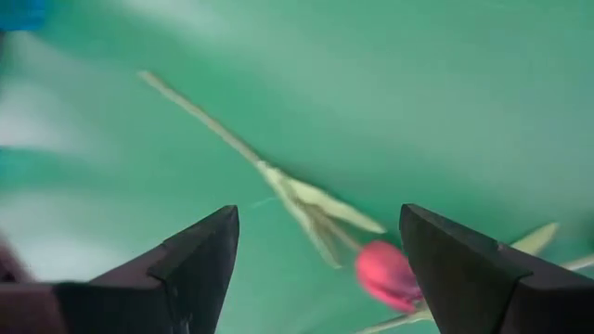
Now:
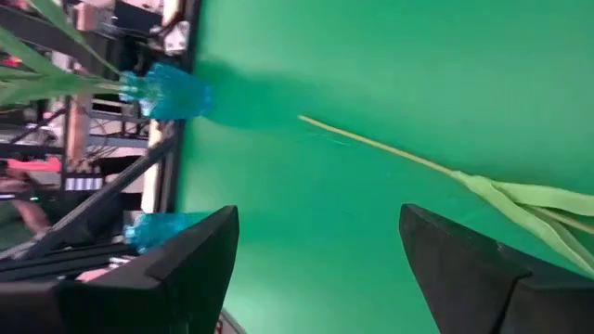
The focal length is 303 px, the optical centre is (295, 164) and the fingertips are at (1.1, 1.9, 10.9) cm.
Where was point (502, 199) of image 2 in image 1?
[286, 191]
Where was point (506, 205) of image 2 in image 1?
[287, 197]
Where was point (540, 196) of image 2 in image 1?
[311, 194]
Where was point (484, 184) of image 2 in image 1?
[277, 176]
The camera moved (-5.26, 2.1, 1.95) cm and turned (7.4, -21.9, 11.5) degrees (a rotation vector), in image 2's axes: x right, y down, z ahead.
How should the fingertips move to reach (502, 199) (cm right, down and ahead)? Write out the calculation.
In image 1: (286, 191)
Lens distortion: small
Corrected for the turn = (286, 191) rotated by (-7.4, 21.9, -11.5) degrees = (417, 224)
Parallax in x = 417 - 502 = -85 px
Pixels from centre = 417 - 295 = 122 px
Depth = (focal length * move right - pixels from centre * move ahead) / parallax = (303 * (-5.26) - 122 * 1.95) / (-85) = (-1593.78 - 237.9) / (-85) = -1831.68 / (-85) = 21.5 cm
Right of the camera ≈ 14.9 cm
Down from the camera ≈ 2.5 cm
Offset = (right, down, depth) - fingertips = (14.9, 2.5, 21.5) - (1.1, 1.9, 10.9) = (13.8, 0.6, 10.6) cm
Is that point where the fingertips would close? no
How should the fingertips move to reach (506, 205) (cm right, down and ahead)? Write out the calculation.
In image 1: (287, 197)
Lens distortion: small
Corrected for the turn = (287, 197) rotated by (-7.4, 21.9, -11.5) degrees = (420, 230)
Parallax in x = 420 - 506 = -86 px
Pixels from centre = 420 - 295 = 125 px
Depth = (focal length * move right - pixels from centre * move ahead) / parallax = (303 * (-5.26) - 125 * 1.95) / (-86) = (-1593.78 - 243.75) / (-86) = -1837.53 / (-86) = 21.4 cm
Right of the camera ≈ 15.1 cm
Down from the camera ≈ 2.9 cm
Offset = (right, down, depth) - fingertips = (15.1, 2.9, 21.4) - (1.1, 1.9, 10.9) = (14.0, 1.0, 10.5) cm
Is that point where the fingertips would close? no
